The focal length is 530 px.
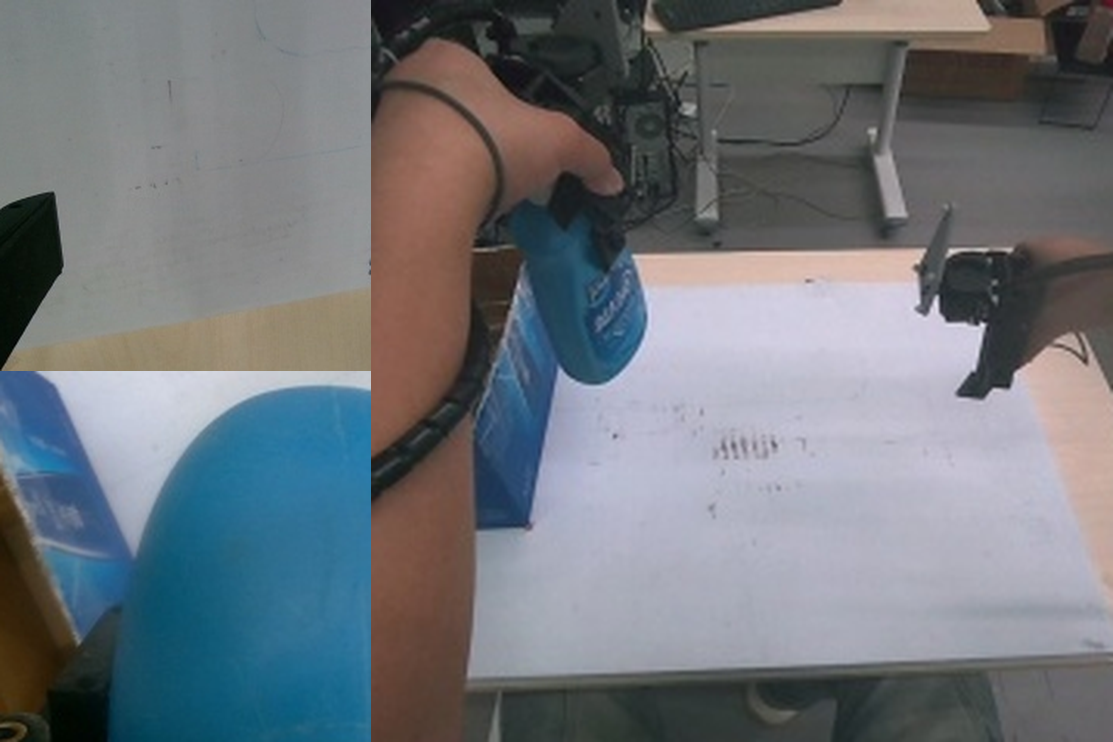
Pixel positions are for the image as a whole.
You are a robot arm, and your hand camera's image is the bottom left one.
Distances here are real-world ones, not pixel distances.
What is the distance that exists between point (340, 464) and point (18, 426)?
0.941ft

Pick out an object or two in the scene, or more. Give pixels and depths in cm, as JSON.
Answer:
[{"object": "bottle", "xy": [328, 633], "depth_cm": 6.2}]

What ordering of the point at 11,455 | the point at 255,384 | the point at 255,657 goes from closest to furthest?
the point at 255,657, the point at 11,455, the point at 255,384

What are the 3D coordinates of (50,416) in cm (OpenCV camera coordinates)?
(-9.5, -10.0, 40.2)

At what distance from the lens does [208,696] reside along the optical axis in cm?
6.4

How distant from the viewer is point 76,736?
78mm

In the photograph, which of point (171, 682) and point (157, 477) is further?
point (157, 477)

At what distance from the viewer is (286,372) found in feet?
1.390

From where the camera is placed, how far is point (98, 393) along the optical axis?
1.473 ft

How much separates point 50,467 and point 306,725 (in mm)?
316

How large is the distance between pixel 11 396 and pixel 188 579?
0.304 metres

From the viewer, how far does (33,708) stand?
15.19 inches

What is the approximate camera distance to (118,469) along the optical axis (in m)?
0.448

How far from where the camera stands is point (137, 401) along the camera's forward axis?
0.444m

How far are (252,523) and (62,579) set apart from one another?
0.757 ft

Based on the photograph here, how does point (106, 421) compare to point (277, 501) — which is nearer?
point (277, 501)

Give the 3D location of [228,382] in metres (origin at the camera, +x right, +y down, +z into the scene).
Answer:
(0.035, -0.138, 0.432)

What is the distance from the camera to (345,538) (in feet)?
0.222
